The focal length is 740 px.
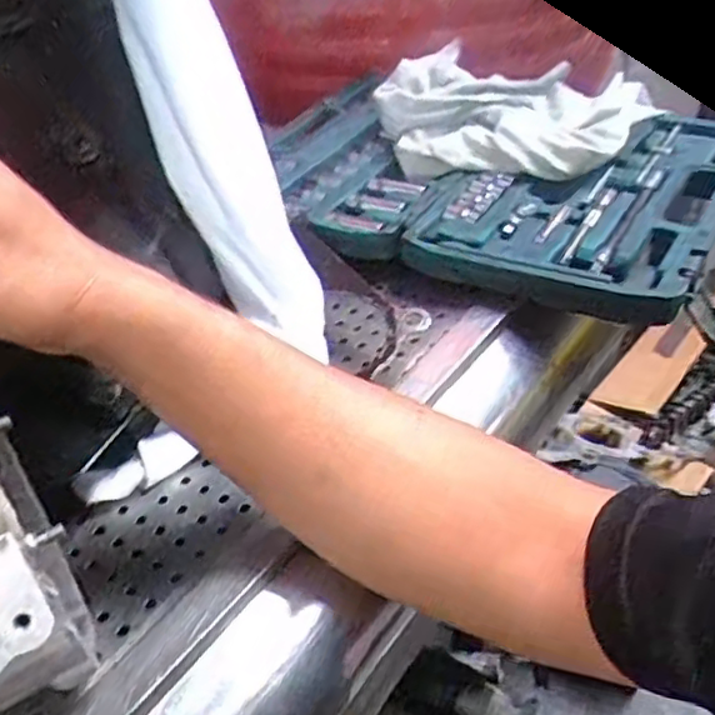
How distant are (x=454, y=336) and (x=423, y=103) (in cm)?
22.4

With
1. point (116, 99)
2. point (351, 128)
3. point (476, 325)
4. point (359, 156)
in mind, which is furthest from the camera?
point (351, 128)

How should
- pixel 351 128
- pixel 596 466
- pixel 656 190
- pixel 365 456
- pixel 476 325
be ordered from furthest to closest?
pixel 596 466
pixel 351 128
pixel 656 190
pixel 476 325
pixel 365 456

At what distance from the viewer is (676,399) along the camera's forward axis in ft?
3.360

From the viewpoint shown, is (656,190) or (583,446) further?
(583,446)

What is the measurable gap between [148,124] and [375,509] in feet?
0.733

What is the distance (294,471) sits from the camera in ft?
1.064

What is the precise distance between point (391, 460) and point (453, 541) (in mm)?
50

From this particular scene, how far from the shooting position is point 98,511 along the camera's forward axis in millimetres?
410

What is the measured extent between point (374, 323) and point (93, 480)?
20.4 centimetres

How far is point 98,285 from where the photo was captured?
0.283 m

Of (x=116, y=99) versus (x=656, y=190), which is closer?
(x=116, y=99)

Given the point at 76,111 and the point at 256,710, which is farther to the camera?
the point at 76,111

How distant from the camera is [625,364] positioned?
0.944 metres

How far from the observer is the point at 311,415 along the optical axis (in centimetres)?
31.9

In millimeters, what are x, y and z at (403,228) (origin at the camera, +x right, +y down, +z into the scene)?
(32, -91, 524)

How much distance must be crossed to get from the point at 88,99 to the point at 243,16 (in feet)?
1.425

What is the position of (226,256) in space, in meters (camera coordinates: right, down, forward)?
(-0.072, -0.055, 0.409)

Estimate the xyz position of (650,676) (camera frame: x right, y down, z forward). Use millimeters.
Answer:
(123, 134, 312)

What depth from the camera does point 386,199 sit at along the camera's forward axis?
573 mm

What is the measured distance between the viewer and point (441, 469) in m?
0.328

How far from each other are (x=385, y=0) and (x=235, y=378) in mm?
450

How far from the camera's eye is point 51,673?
28.9 centimetres
